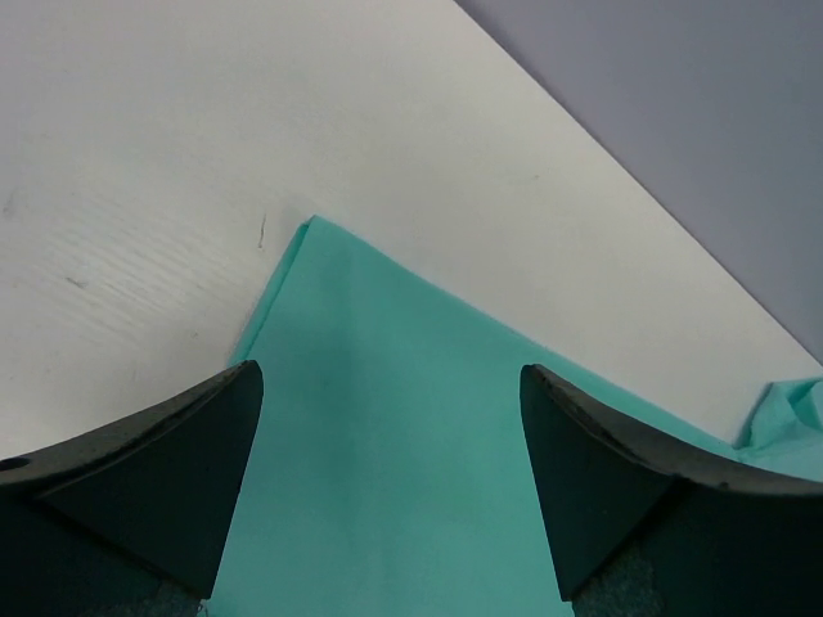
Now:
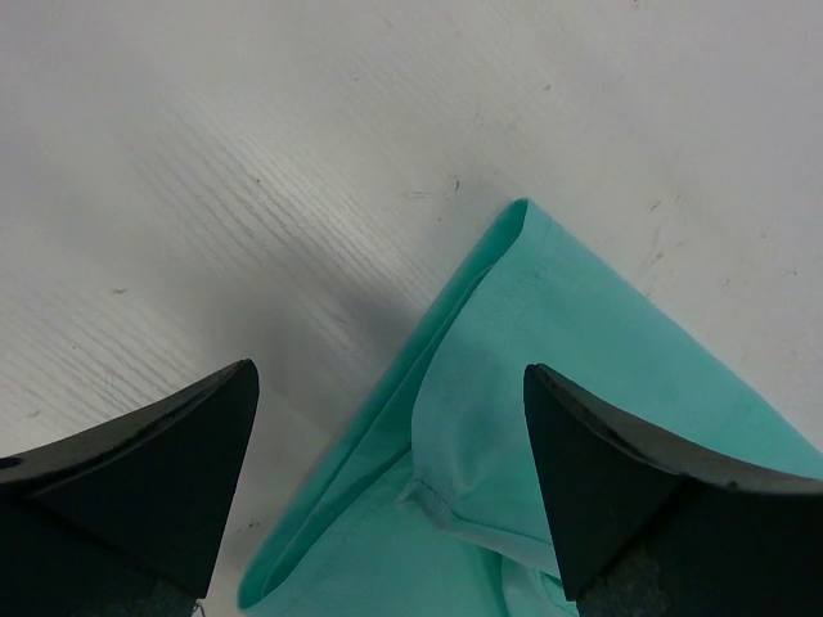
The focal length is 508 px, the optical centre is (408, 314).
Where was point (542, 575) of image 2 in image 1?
out of view
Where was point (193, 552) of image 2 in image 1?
on the gripper
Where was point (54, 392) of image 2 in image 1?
out of view
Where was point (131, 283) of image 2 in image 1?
out of view
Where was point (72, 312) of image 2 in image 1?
out of view
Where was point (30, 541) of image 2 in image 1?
on the gripper
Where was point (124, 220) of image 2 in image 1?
out of view
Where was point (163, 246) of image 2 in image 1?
out of view
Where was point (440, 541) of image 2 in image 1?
out of view
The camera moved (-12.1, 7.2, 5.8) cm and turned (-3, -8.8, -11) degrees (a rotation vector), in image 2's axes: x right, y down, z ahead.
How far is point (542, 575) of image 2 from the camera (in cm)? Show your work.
Same point in image 1: out of view, so can't triangulate
Estimated depth ≈ 20.7 cm
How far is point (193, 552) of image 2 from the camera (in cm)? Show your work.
Same point in image 1: it moves with the camera, so can't triangulate
Estimated depth ≈ 10.5 cm
